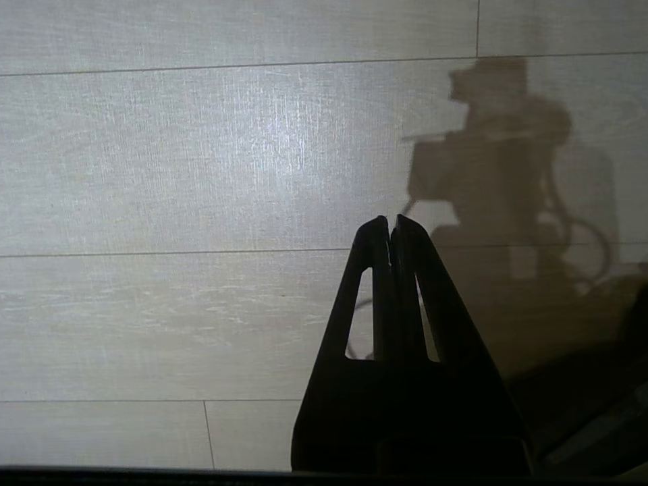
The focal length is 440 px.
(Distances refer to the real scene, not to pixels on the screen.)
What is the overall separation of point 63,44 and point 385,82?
12.90 inches

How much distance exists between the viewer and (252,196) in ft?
1.594

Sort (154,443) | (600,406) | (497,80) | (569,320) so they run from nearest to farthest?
(600,406) → (497,80) → (569,320) → (154,443)

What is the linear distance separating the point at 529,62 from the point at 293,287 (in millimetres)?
341

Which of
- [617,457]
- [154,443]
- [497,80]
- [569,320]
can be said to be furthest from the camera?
[154,443]

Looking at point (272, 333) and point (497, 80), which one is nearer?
point (497, 80)

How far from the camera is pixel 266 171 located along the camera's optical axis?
47.7 cm

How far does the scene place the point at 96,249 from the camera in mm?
522

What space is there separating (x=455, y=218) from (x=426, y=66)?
159mm

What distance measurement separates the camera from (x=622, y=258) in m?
0.466

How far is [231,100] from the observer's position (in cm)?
46.1

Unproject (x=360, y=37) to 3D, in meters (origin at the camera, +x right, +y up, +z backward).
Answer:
(0.037, 0.202, -0.433)

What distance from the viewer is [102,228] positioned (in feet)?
1.686

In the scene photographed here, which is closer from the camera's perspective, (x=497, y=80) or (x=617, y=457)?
(x=617, y=457)

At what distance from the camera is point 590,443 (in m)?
0.303

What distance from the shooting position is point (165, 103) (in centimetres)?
46.8

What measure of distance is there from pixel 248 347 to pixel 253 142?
24.2cm

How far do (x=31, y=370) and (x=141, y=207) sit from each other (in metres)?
0.276

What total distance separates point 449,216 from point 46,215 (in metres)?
0.452

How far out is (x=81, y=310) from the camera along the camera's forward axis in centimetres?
54.7

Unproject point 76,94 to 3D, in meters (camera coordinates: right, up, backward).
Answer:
(-0.256, 0.155, -0.475)

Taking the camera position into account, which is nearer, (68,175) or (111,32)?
(111,32)

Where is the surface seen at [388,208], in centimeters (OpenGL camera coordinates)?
(7.1, 3.8, -47.6)
